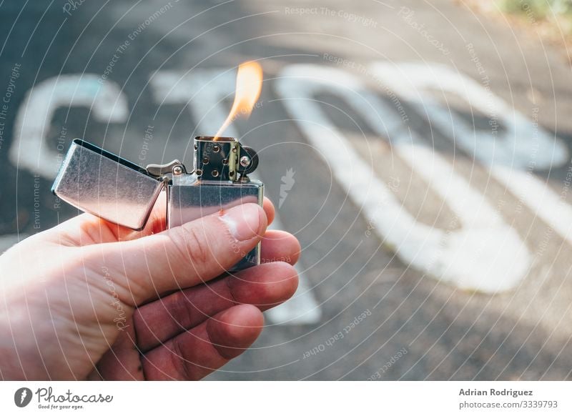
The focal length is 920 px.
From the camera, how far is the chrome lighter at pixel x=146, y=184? 13.3in
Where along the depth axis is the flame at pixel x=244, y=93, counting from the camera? 15.0in
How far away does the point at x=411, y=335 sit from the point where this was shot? 18.4in
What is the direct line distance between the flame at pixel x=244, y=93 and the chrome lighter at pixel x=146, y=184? 2.6in
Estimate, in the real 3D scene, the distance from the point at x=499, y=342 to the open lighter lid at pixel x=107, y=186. 9.1in
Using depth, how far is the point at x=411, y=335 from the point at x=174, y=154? 6.7in
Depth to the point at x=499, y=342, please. 18.4in
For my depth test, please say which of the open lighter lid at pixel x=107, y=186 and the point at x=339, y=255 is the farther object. the point at x=339, y=255
